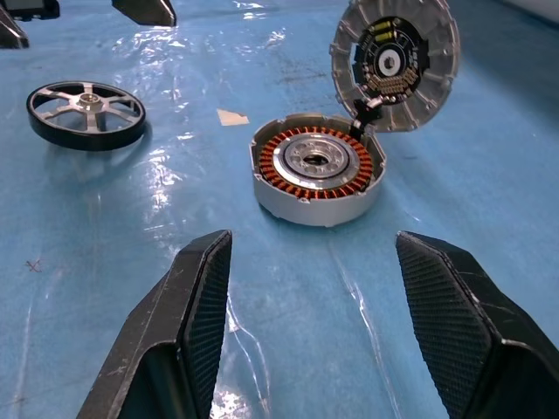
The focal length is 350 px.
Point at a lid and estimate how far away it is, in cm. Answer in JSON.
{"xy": [395, 48], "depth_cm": 21.7}
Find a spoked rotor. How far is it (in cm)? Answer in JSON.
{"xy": [107, 121], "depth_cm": 29.6}
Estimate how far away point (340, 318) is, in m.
0.191
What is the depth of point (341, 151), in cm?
24.0
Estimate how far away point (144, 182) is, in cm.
25.4
